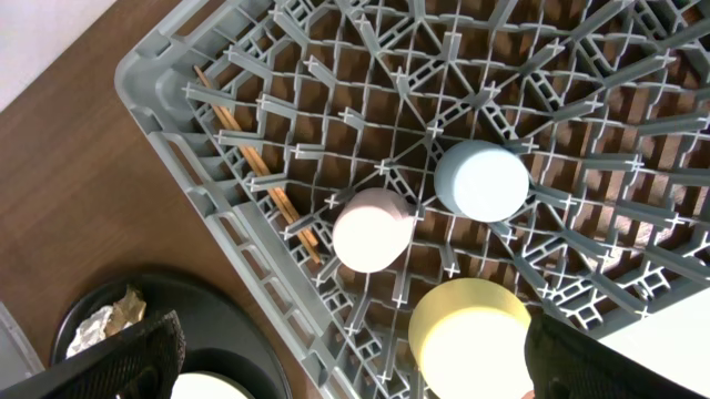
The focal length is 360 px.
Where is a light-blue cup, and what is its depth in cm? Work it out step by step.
Position in the image: (482, 181)
Endpoints: (470, 217), (493, 144)
Size in the image = √((493 − 470)² + (217 − 144)²) = 77 px
Actual size ≈ 5.9 cm
Depth = focal length × actual size / size in the image = 360 × 5.9 / 77 = 27.6 cm
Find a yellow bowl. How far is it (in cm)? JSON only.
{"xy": [469, 323], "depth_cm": 30.5}
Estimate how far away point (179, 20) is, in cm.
31.9
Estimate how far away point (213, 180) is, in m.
0.380
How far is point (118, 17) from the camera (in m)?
0.440
